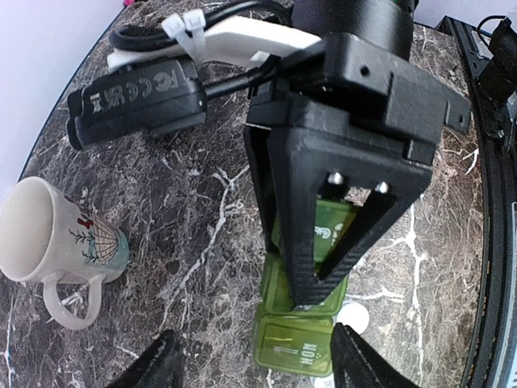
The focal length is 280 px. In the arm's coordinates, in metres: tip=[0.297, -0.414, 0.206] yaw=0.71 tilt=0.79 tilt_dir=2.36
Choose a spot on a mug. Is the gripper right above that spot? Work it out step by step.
Mug: at (54, 242)
Going straight down, the gripper lands at: (263, 332)
Error right in the image ≈ -0.161 m
Error up in the image ≈ 0.047 m
Image right, in the arm's axes = (cos(yaw), sin(yaw)) = (cos(0.71), sin(0.71)) = (0.758, 0.652)
Image up, in the arm's axes = (-sin(yaw), cos(yaw)) = (-0.652, 0.758)
Move = error right × image right + error up × image up = -0.161 × (0.758, 0.652) + 0.047 × (-0.652, 0.758) = (-0.153, -0.069) m
Target = tip + move = (0.297, -0.414) + (-0.153, -0.069) = (0.144, -0.483) m
Length of the move = √((-0.153)² + (-0.069)²) = 0.168 m
Lined up (within 0.02 m)? 0.168 ≥ 0.02, so no
